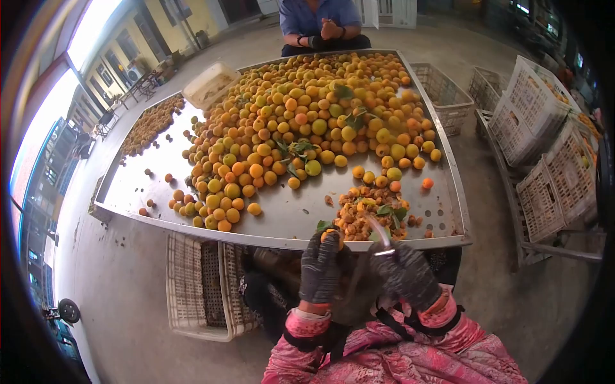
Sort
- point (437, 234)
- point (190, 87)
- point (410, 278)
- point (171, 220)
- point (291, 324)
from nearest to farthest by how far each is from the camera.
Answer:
1. point (410, 278)
2. point (291, 324)
3. point (437, 234)
4. point (171, 220)
5. point (190, 87)

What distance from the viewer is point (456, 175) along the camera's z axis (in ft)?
1.45

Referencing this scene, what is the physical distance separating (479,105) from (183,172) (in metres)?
1.89

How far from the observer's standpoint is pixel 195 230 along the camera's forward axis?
51.1cm

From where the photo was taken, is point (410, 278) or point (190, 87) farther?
point (190, 87)

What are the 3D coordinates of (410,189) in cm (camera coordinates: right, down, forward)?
(29.5, 2.0, 53.3)

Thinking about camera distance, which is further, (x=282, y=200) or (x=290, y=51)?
(x=290, y=51)

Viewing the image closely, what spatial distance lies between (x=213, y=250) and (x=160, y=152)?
64.8 cm

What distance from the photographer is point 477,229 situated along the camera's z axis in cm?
64.6

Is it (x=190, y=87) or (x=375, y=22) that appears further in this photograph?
(x=375, y=22)

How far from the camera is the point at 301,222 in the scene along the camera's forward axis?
20.59 inches

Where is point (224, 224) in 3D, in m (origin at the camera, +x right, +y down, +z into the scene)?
(-0.255, 0.123, 0.526)

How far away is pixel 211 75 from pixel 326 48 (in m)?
0.72

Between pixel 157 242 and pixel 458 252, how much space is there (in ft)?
5.39

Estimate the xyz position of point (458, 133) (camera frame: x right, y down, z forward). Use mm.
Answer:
(909, -302, 940)

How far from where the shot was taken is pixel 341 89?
584 mm

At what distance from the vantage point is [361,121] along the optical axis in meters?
0.55

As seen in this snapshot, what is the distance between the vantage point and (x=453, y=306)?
0.655ft

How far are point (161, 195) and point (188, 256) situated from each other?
0.34m

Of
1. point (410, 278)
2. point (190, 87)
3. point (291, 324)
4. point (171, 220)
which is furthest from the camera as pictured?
point (190, 87)

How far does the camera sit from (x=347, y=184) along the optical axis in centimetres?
58.7

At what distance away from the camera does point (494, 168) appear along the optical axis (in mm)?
699

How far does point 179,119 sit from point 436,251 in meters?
1.40
